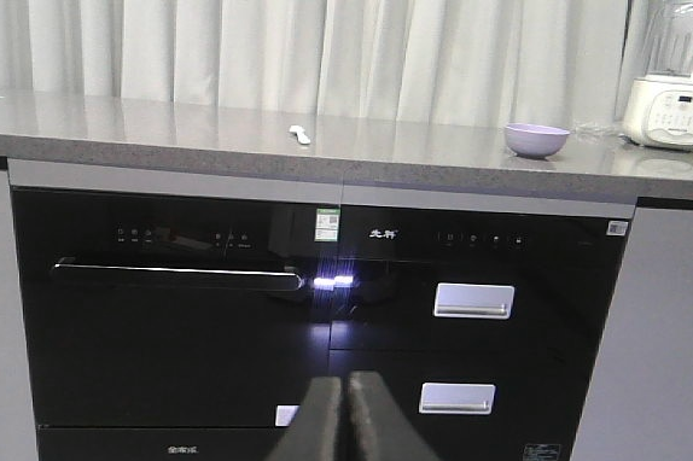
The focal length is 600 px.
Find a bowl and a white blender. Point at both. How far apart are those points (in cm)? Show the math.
Bowl: pixel (537, 141), depth ≈ 119.7 cm
White blender: pixel (676, 93), depth ≈ 147.1 cm
Gap in the image plane ≈ 46.0 cm
Depth gap = 147.1 - 119.7 = 27.4 cm
Straight-line distance = √(gap in the image plane² + depth gap²) = √(46.0² + 27.4²) = 53.5 cm
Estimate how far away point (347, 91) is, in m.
1.655
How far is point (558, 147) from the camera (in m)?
1.224
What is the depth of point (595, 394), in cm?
133.7
